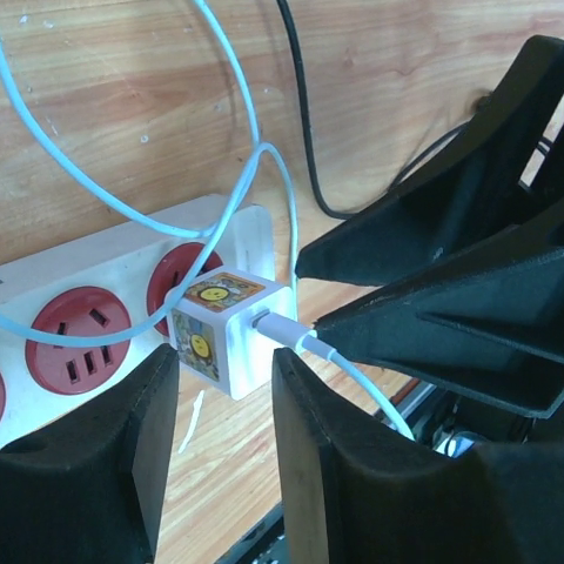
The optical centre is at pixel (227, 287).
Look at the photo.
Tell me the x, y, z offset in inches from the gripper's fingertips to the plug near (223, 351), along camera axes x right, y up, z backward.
(0.0, -0.1, -0.5)
